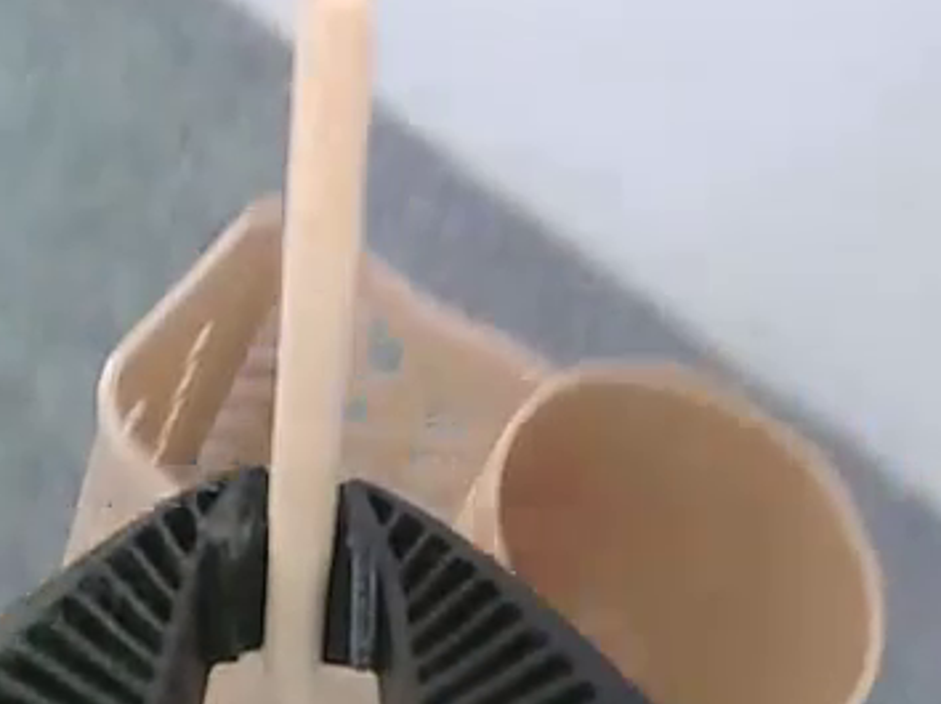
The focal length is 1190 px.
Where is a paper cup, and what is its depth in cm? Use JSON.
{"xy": [681, 527], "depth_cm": 26.0}
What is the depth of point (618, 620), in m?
0.279
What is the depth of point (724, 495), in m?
0.250
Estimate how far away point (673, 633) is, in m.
0.266
